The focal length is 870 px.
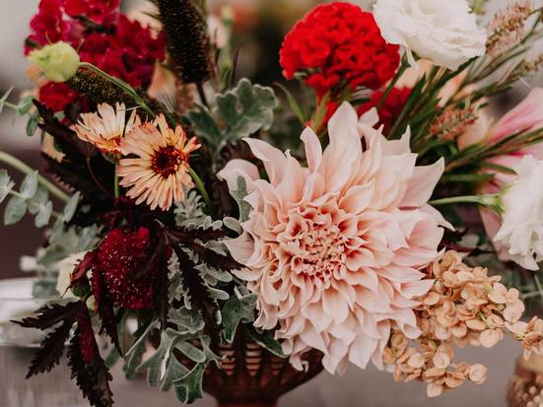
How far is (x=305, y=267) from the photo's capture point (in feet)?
1.97

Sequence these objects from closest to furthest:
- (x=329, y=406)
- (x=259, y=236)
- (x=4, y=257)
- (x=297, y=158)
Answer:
(x=259, y=236)
(x=297, y=158)
(x=329, y=406)
(x=4, y=257)

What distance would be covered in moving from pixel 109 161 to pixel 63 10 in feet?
0.42

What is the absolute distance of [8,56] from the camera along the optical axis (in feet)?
15.6

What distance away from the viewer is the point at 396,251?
609mm

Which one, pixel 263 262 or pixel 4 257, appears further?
pixel 4 257

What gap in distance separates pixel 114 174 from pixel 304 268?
0.52ft

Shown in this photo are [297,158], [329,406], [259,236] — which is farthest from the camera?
[329,406]

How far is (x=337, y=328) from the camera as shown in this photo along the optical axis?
0.61 meters

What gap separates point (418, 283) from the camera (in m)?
0.60

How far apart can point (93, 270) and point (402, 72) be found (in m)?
0.28

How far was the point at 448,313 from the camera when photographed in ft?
1.98

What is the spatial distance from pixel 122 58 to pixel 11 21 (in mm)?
4447

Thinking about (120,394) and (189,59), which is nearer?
(189,59)

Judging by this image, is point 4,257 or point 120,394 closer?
point 120,394

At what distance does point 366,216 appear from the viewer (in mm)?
598

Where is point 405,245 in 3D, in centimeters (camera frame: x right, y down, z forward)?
(9, 3, 59)

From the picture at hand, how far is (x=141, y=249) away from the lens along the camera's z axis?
0.58 metres

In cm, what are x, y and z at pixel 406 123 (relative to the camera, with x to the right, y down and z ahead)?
(11, -6, 69)

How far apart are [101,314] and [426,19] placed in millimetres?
305

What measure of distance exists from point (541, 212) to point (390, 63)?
6.0 inches

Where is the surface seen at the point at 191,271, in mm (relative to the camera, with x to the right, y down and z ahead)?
(-54, 46, 590)

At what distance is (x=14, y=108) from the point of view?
2.08 ft
